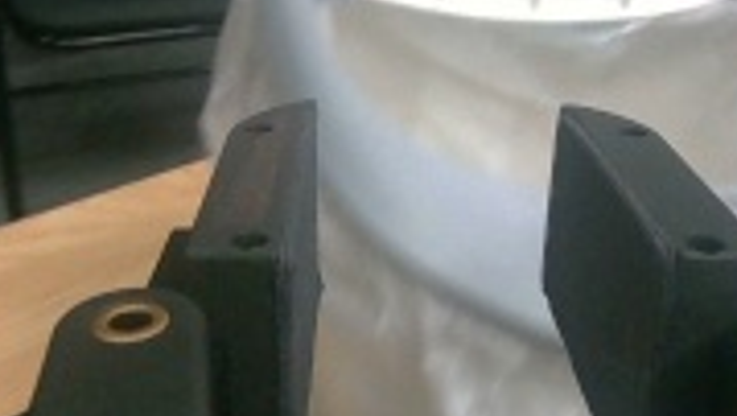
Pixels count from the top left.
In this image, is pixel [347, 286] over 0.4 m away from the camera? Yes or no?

No

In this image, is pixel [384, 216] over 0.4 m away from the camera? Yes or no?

No

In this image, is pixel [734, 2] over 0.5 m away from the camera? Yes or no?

No

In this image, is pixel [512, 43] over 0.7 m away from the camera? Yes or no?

No

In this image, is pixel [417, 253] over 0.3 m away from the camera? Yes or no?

No

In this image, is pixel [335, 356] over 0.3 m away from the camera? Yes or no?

No

